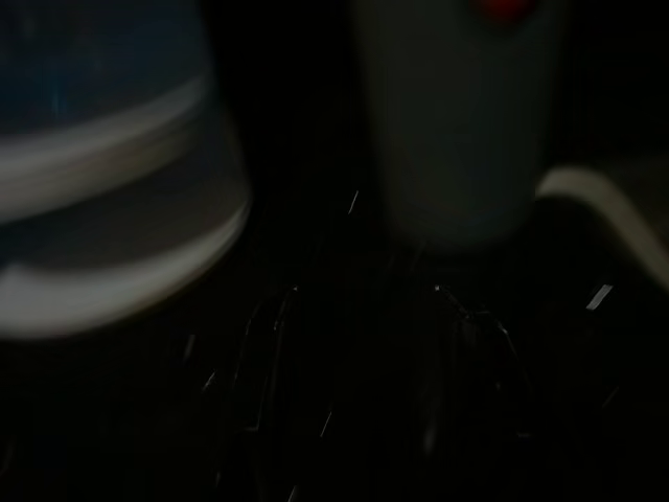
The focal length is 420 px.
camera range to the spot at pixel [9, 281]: 276 mm
